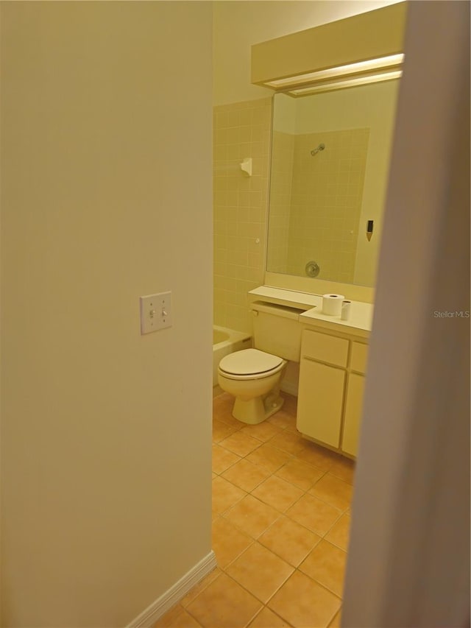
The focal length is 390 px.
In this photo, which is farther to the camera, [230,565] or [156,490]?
[230,565]

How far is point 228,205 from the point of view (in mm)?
3010

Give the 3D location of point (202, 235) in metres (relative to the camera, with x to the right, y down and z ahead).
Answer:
(-0.10, -0.24, 1.21)

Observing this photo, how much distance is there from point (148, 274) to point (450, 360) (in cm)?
87

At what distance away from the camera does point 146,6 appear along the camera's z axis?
3.06 ft

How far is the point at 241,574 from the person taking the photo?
1546 mm

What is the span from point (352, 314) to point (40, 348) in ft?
5.55

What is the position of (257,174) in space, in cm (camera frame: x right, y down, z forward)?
(15, -99, 278)

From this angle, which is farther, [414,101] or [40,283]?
[40,283]

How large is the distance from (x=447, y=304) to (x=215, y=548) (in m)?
1.69

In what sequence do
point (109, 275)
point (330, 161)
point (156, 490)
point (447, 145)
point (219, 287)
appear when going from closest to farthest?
point (447, 145) → point (109, 275) → point (156, 490) → point (330, 161) → point (219, 287)

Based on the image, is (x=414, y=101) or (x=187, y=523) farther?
(x=187, y=523)

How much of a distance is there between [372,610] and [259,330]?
2.30 metres

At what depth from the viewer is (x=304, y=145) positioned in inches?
104

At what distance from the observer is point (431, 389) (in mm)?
353

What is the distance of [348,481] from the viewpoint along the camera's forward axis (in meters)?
2.10

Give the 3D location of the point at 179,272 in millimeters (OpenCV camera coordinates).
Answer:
(-168, -125, 1172)

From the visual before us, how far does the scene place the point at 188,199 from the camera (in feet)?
3.76

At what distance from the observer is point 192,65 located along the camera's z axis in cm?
107

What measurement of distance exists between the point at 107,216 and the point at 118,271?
14cm

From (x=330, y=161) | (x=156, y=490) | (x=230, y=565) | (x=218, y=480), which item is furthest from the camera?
(x=330, y=161)

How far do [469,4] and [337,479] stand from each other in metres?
2.16

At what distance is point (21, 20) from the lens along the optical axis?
74cm
